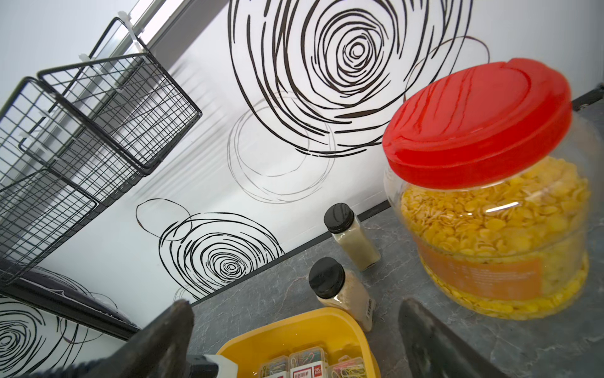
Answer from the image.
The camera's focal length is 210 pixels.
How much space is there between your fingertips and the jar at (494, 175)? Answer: 136 mm
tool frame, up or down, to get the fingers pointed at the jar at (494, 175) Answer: up
